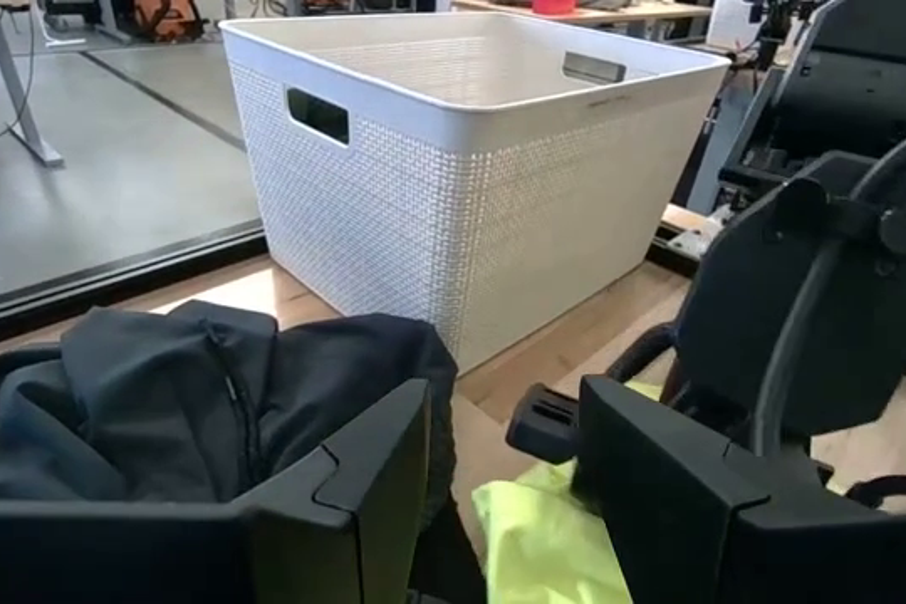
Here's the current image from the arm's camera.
- If the gripper wants to steer clear of the yellow garment @ (x=551, y=559), which way should it move laterally?
- left
- Picture the gripper moving 7.9 centimeters forward the way it points: would its fingertips end up past the yellow garment @ (x=551, y=559)?
- yep
- Does the basket @ (x=468, y=165) lie more than 60 centimeters away from the gripper's fingertips in a direct line?
- nope
